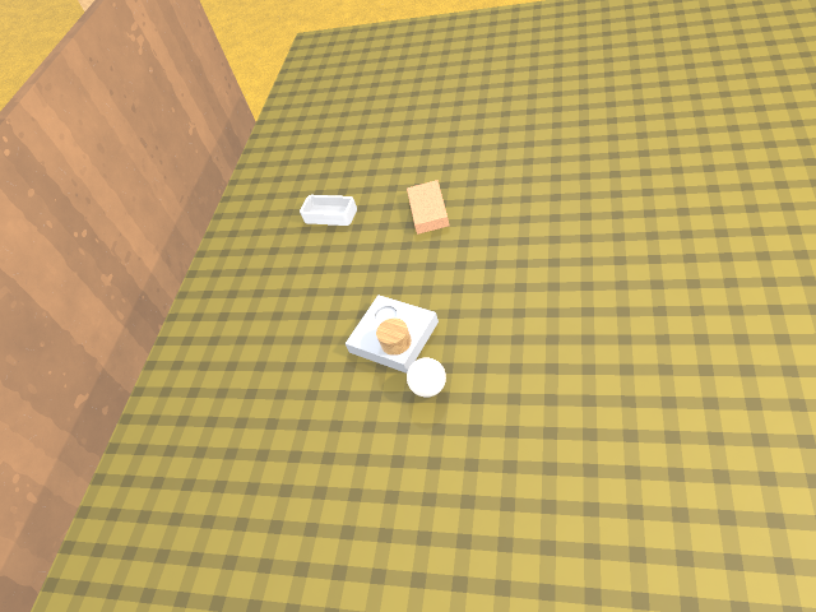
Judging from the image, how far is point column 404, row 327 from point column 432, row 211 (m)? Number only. 0.212
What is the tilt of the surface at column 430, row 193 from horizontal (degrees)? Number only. 0
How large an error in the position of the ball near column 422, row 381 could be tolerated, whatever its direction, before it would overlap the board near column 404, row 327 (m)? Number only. 0.013
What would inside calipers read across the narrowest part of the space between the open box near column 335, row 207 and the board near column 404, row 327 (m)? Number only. 0.163
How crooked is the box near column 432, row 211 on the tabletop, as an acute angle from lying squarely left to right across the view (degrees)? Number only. 82
